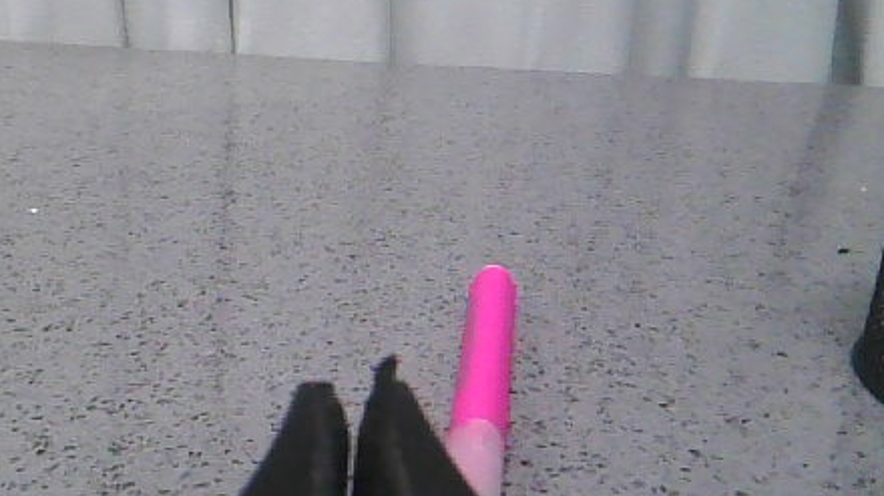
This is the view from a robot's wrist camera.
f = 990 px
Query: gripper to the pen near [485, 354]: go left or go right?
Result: right
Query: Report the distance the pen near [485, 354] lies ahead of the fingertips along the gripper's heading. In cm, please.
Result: approximately 16.0cm
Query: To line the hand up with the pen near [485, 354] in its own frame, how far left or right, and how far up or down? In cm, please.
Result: 4.2cm right, 8.3cm down
